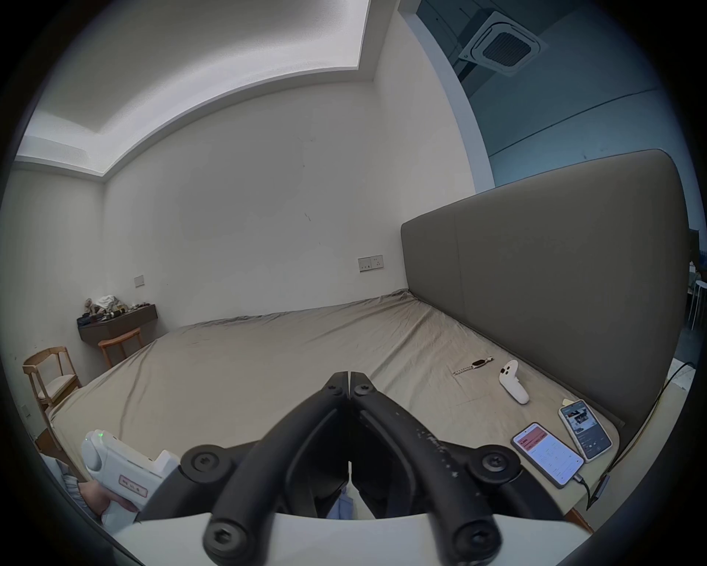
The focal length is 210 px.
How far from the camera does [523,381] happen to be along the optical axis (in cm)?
38.3

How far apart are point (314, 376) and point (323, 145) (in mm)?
1503

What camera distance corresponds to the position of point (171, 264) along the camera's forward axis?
1.33 meters

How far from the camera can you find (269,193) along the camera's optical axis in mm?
1348

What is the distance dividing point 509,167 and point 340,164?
17.403 feet

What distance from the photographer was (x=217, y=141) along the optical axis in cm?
122.0

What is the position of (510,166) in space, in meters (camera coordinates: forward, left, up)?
(3.826, -4.052, 3.023)

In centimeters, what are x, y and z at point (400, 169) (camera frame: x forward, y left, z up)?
(129.2, -32.5, 79.0)

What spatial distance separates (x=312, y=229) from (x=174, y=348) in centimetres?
122.4

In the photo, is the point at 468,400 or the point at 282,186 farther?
the point at 282,186

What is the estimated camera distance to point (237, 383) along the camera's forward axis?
1.986ft

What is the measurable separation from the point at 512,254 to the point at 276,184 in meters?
1.47

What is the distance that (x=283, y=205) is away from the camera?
1.37 meters

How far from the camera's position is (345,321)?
111.3cm

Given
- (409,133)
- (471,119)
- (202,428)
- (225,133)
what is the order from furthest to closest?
(225,133) → (409,133) → (471,119) → (202,428)

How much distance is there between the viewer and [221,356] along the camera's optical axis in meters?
0.83

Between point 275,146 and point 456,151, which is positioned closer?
point 456,151

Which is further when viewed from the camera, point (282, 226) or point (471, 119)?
point (282, 226)

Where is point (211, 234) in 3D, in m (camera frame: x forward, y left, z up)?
(1.342, 1.092, 0.374)

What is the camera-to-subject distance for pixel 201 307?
55.63 inches

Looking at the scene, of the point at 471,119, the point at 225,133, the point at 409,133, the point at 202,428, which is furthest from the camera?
the point at 225,133

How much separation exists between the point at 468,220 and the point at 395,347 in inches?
20.57

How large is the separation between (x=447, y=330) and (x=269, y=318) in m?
1.14
